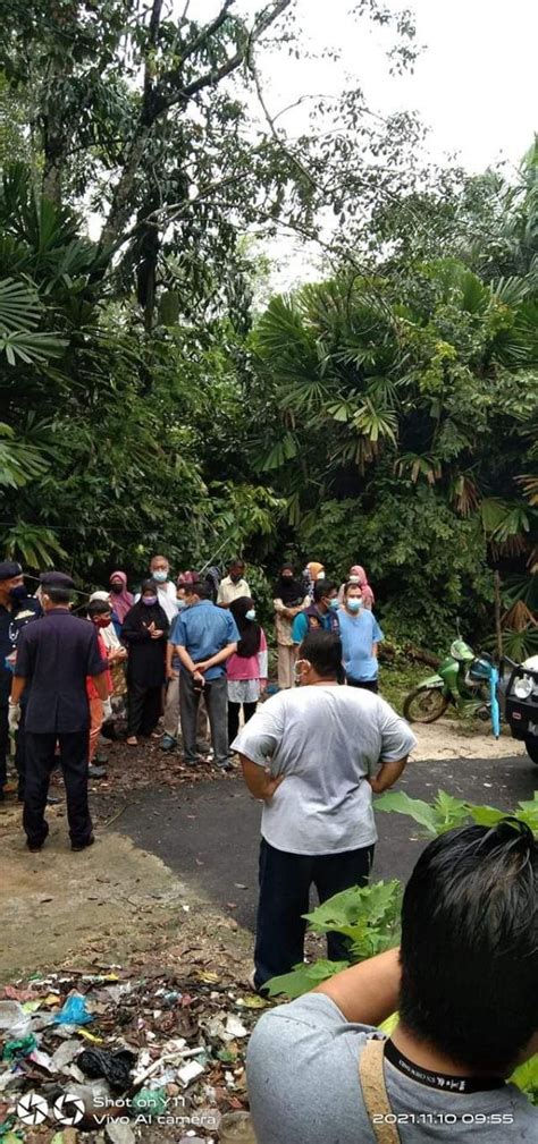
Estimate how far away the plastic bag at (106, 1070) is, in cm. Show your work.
Endpoints: (76, 1062), (135, 1062)
Physical span ≈ 19.9 cm
Span in the image = 135 - 76 = 59 px
Focal length ≈ 860 px
Distance from the camera = focal length · physical span / span in the image = 860 · 19.9 / 59 = 290.1 cm
